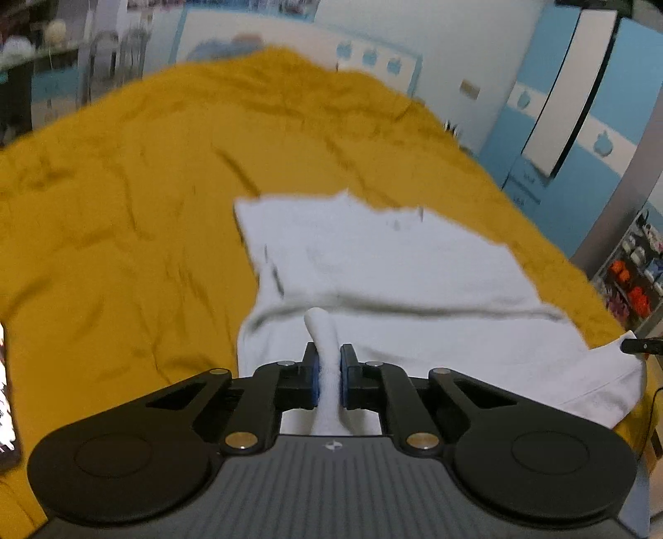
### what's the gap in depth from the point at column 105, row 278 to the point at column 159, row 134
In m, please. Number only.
0.312

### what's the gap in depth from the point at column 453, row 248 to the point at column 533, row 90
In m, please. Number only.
1.053

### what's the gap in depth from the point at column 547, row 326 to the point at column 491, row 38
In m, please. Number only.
1.113

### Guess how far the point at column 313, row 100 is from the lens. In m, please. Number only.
1.167

